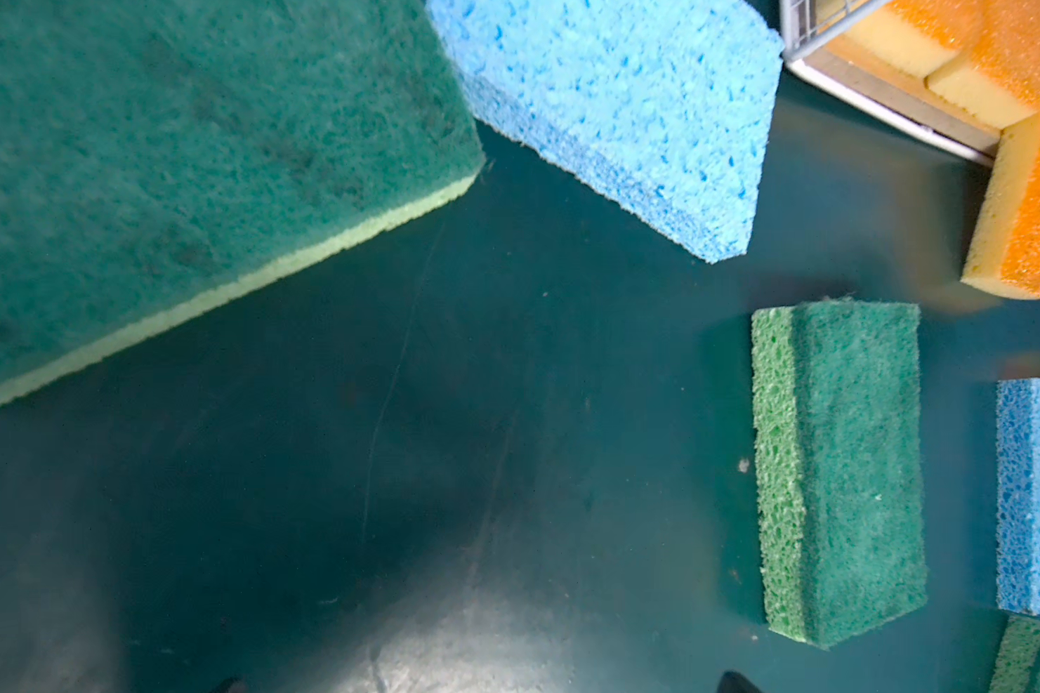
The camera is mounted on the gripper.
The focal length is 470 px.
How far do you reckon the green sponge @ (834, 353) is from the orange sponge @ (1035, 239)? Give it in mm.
That's roughly 159 millimetres.
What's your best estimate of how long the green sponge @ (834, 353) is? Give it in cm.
My estimate is 11.1 centimetres.
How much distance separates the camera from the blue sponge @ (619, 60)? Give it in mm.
The camera is 131 millimetres from the blue sponge @ (619, 60).
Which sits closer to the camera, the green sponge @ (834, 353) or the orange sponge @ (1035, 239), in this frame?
The green sponge is nearer the lens.
